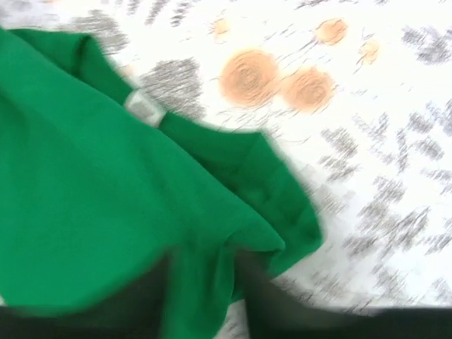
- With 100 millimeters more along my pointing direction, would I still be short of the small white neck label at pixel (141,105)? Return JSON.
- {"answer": true}
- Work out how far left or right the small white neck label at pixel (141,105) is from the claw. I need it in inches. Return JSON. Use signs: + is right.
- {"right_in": -1.9}
